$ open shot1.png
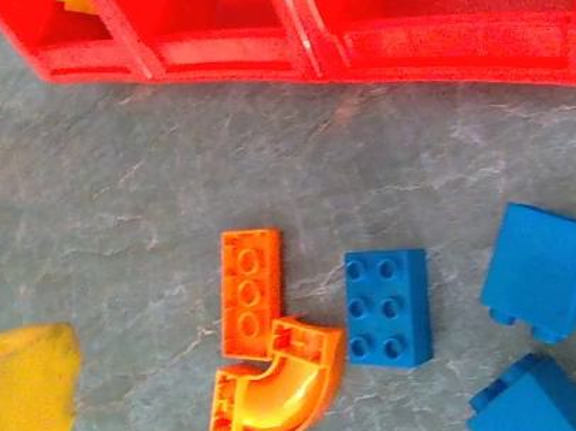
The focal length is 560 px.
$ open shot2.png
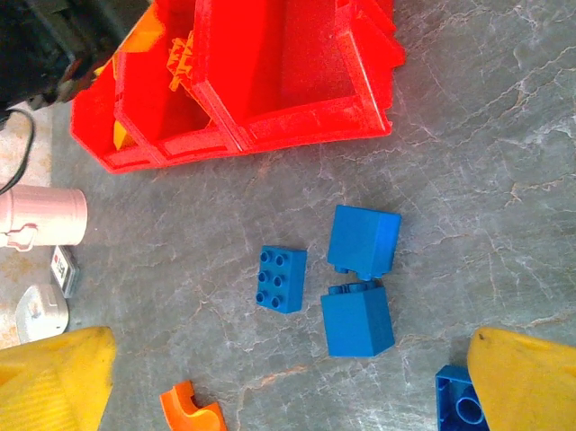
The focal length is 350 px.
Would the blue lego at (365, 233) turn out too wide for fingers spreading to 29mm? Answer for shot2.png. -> yes
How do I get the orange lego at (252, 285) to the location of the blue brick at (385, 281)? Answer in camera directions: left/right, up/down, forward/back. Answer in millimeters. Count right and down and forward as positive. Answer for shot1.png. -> [65, -14, -48]
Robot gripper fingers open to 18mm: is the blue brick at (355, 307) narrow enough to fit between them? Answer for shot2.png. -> no
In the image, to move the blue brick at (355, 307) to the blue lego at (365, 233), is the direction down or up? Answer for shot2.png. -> up
